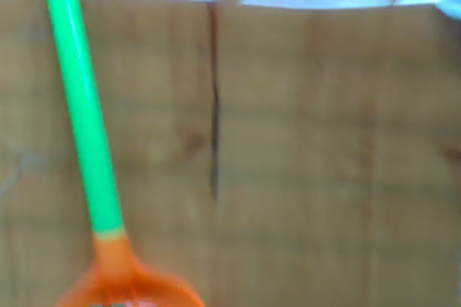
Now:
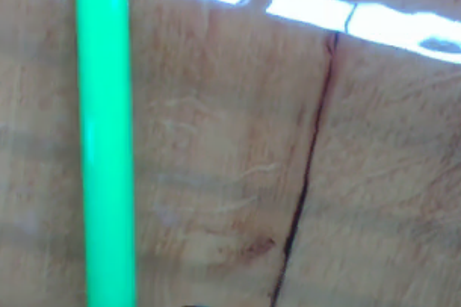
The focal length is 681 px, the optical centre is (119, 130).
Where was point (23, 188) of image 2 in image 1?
[32, 124]
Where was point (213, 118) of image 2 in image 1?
[147, 61]
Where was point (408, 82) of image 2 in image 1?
[268, 18]
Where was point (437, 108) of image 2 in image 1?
[291, 32]
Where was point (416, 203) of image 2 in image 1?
[294, 98]
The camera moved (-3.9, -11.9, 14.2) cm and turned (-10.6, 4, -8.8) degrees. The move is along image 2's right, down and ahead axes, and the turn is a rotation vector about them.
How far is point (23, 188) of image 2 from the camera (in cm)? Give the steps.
Same point in image 1: (32, 124)
Lens distortion: small
With the camera's turn undone = (32, 124) rotated by (10.6, -4, 8.8) degrees = (-7, -22)
Shift in y = -22 − 188 = -210 px
Pixels from centre = -22 − 130 = -152 px
Depth = (focal length × move down − pixels from centre × move ahead) ÷ shift = (681 × (-11.9) − (-152) × 14.2) ÷ (-210) = (-8103.9 − (-2158.4)) ÷ (-210) = -5945.5 ÷ (-210) = 28.3 cm
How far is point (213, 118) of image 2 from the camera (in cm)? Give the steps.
Same point in image 1: (147, 61)
Lens distortion: small
With the camera's turn undone = (147, 61) rotated by (10.6, -4, 8.8) degrees = (120, -68)
Shift in y = -68 − 118 = -186 px
Pixels from centre = -68 − 130 = -198 px
Depth = (focal length × move down − pixels from centre × move ahead) ÷ shift = (681 × (-11.9) − (-198) × 14.2) ÷ (-186) = (-8103.9 − (-2811.6)) ÷ (-186) = -5292.3 ÷ (-186) = 28.5 cm
